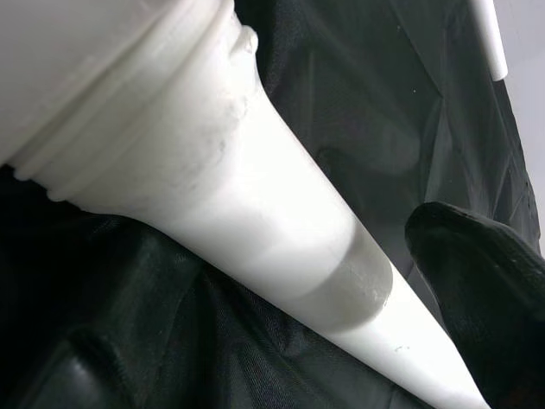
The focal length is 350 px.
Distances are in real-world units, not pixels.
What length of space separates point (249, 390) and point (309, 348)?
27mm

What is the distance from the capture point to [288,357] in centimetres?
11.4

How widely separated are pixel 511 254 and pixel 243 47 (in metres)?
0.06

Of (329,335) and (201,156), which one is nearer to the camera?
(201,156)

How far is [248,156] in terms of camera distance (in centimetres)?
6.4

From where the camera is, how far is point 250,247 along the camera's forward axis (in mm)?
75

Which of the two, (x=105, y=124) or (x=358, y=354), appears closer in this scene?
(x=105, y=124)

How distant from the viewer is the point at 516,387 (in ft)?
0.20

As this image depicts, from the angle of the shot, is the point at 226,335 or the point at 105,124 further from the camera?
the point at 226,335

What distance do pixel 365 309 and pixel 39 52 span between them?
0.10 m

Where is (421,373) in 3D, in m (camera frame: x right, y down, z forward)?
(0.057, 0.064, 0.133)

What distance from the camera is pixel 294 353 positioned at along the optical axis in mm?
115

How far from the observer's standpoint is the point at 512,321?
0.06 meters

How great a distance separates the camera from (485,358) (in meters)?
0.07

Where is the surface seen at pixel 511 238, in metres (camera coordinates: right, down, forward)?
(0.046, 0.006, 0.066)

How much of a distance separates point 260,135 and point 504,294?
53 millimetres

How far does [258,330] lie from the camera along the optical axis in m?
0.10

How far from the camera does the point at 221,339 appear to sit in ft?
0.32

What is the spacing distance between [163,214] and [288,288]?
0.127 feet

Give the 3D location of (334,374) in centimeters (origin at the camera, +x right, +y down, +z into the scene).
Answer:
(2.3, 6.3, 13.0)

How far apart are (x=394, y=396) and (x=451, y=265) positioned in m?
0.11
